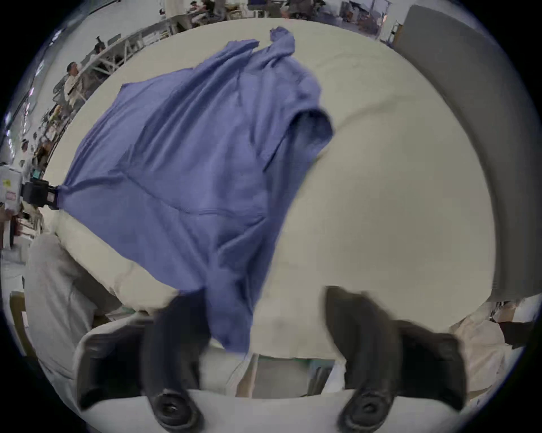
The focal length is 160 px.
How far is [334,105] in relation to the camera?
17.9 cm

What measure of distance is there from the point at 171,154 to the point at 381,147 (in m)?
0.258

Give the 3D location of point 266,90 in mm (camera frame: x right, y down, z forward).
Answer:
(-6, -169, 173)

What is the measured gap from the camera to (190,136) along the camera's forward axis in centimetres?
15.1

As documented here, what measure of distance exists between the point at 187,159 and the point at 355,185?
18.2 cm

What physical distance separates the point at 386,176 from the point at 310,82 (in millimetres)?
176

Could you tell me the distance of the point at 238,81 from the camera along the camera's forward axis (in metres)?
0.175

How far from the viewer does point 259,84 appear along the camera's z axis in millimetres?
177

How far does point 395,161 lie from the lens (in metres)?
0.162

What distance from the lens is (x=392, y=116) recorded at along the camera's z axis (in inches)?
7.24

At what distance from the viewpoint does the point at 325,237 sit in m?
0.161

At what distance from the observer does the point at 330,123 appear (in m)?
0.171

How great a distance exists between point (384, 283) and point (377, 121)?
0.225 m

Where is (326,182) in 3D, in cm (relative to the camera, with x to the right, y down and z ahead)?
(5.9, -3.6, 16.1)

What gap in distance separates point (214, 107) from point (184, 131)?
0.044 meters

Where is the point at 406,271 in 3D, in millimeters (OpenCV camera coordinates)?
(176, 71, 151)

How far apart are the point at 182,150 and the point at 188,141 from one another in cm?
1.2

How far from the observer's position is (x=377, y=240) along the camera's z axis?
155mm
